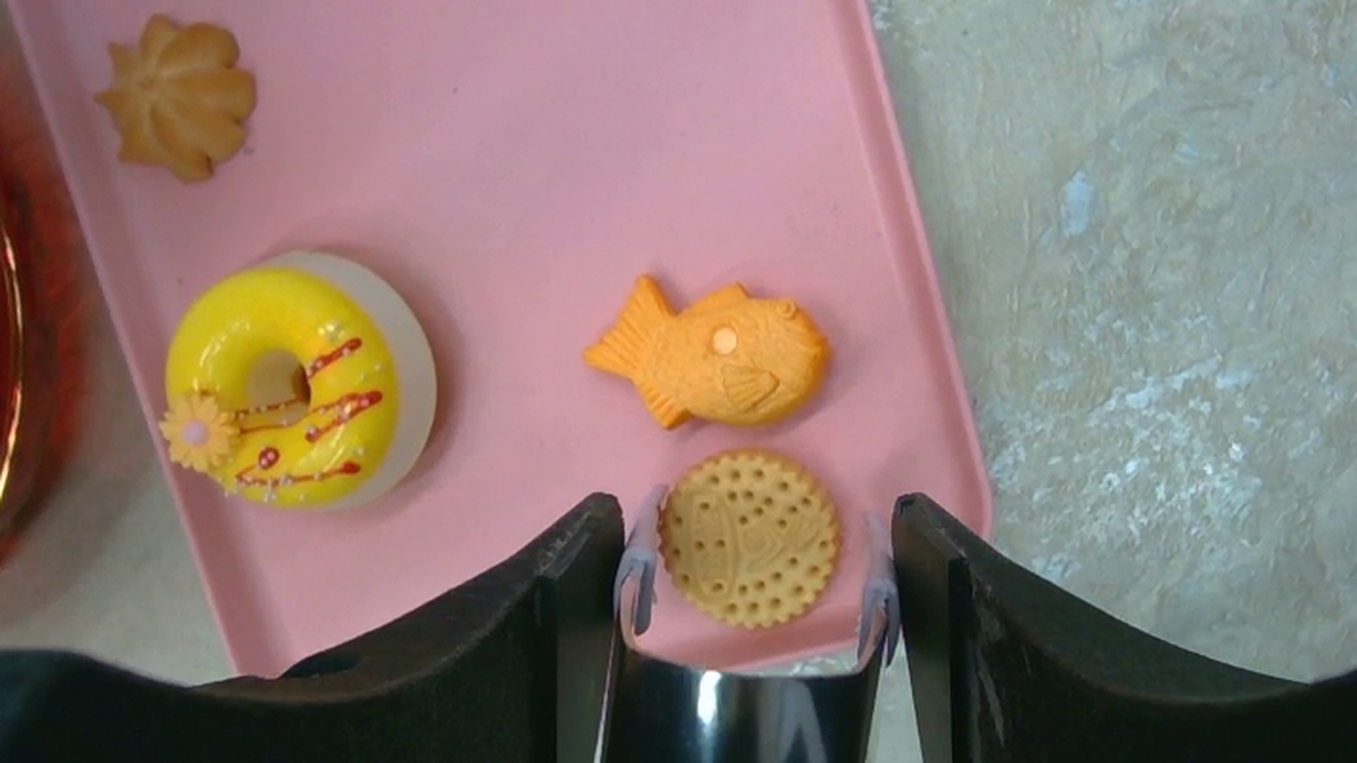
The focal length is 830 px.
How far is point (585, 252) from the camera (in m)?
0.223
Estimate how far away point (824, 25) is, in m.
0.210
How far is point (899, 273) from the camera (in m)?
0.215
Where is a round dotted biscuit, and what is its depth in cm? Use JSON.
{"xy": [748, 529], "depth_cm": 21.8}
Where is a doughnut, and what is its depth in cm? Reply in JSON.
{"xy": [286, 387], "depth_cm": 21.7}
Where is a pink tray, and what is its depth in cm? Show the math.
Pixel: (517, 150)
Opposite edges: (113, 318), (941, 295)
Apparent span = √((941 - 113)² + (318 - 295)²) = 828 px
Real span ≈ 22.7 cm
Distance = focal length × real span / apparent span = 830 × 22.7 / 828 = 22.8 cm
